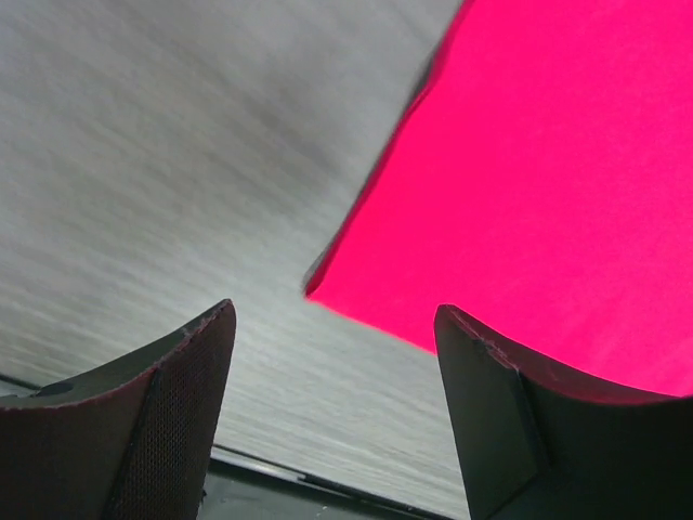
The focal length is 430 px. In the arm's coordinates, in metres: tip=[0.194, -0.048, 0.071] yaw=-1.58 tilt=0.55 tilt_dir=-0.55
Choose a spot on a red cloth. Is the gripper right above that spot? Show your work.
Red cloth: at (525, 200)
Where the gripper would land: (299, 250)
Error right in the picture ~ 0.125 m
Error up in the picture ~ 0.016 m
Picture right, in the arm's axes = (cos(yaw), sin(yaw)) = (cos(-1.58), sin(-1.58)) = (-0.009, -1.000)
Picture up, in the arm's axes = (-sin(yaw), cos(yaw)) = (1.000, -0.009)
Move = error right * picture right + error up * picture up = 0.125 * (-0.009, -1.000) + 0.016 * (1.000, -0.009) = (0.015, -0.125) m
New position = tip + move = (0.194, -0.048) + (0.015, -0.125) = (0.209, -0.173) m
Length of the move = sqrt(0.015**2 + (-0.125)**2) = 0.126 m
Lined up (within 0.02 m)? 0.126 >= 0.02, so no
